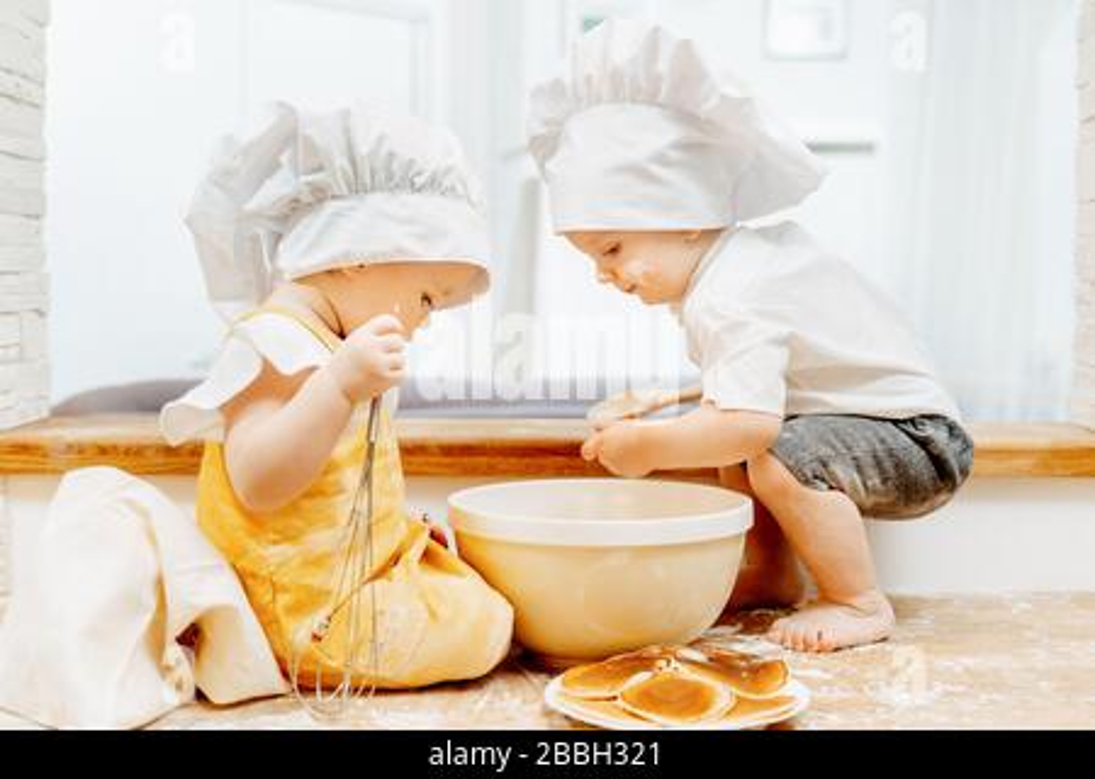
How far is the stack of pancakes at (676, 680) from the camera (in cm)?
91.4
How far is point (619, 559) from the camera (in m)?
1.01
